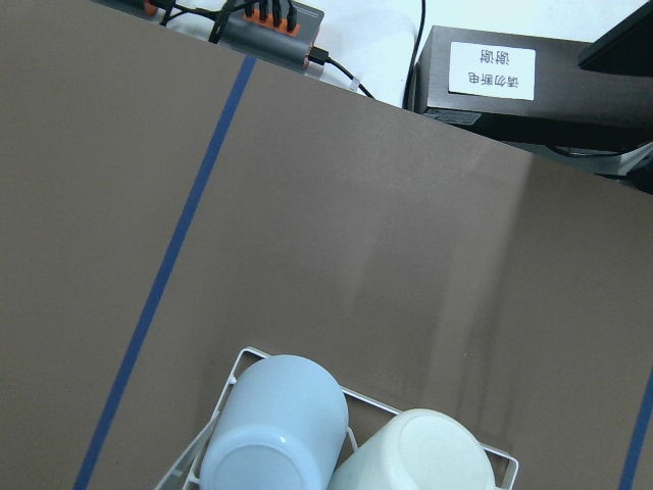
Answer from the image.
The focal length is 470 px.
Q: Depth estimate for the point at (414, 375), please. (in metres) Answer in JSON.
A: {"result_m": 0.373}
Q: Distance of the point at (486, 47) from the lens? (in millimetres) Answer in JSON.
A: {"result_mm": 442}
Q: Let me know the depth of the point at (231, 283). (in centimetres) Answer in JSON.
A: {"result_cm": 37.9}
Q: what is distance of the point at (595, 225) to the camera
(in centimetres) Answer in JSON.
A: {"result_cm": 38.9}
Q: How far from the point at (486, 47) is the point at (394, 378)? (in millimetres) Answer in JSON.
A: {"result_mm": 314}
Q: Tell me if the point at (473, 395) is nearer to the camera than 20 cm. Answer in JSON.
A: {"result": false}
